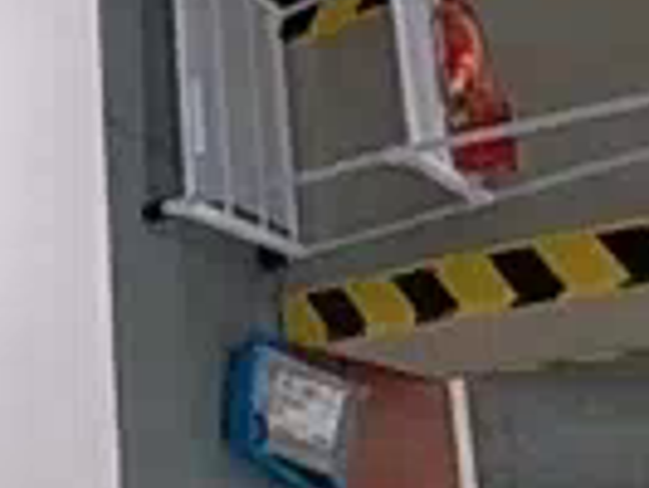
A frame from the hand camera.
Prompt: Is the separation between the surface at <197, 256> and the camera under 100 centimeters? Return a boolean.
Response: false

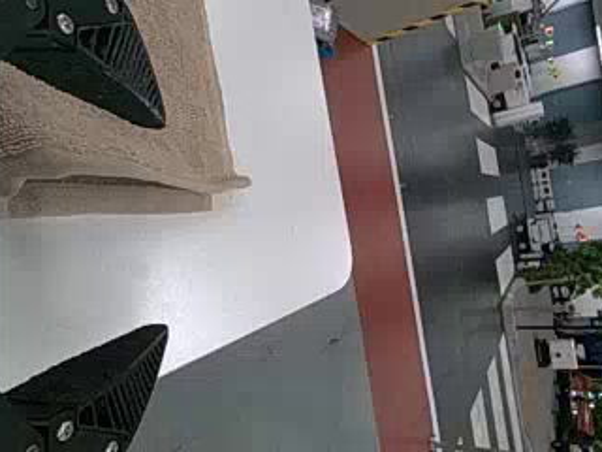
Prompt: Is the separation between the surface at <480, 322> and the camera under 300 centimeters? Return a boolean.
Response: false

